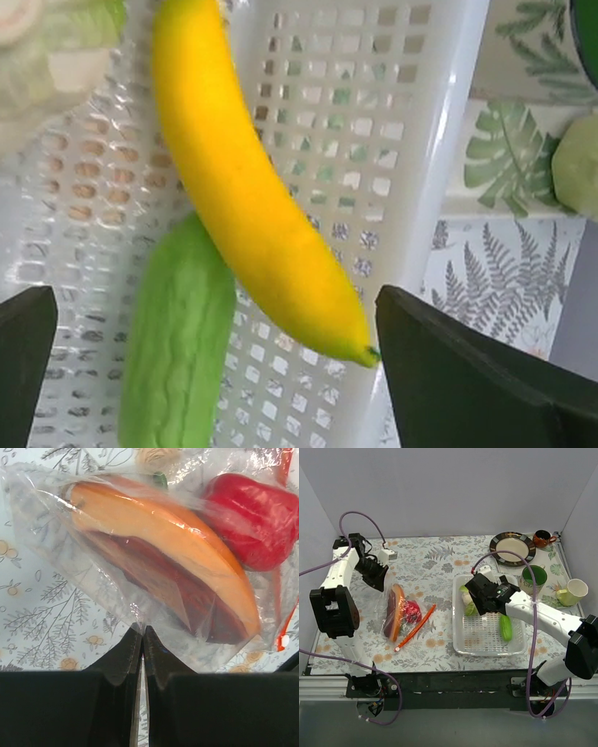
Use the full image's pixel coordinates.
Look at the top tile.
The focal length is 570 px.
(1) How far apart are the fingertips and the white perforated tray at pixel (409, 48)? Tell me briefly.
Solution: Looks like 12.1 centimetres.
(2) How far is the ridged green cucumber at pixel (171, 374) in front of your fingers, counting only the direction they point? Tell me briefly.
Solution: Approx. 2.4 centimetres.
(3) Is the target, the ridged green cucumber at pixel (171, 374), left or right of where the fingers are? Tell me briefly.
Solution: Left for the ridged green cucumber at pixel (171, 374).
